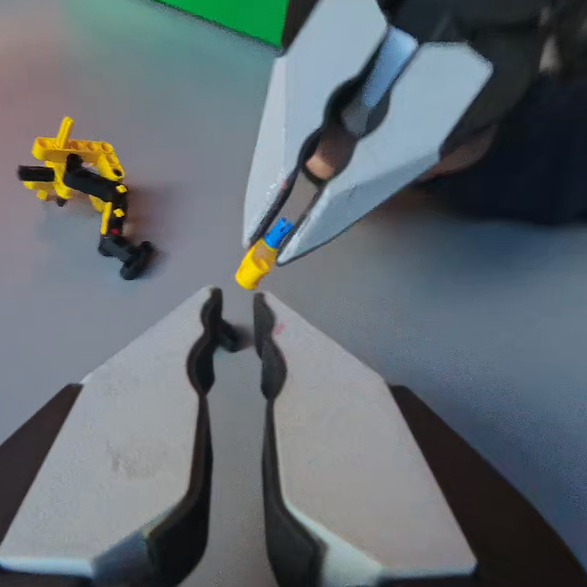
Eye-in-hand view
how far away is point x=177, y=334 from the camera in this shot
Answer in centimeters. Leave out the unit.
10.7

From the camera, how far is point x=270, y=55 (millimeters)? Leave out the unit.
466

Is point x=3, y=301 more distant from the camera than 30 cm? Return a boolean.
false

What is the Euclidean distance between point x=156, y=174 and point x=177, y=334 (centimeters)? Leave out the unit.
21.6

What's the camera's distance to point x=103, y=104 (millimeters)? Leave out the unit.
336

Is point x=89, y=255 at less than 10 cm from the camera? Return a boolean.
false

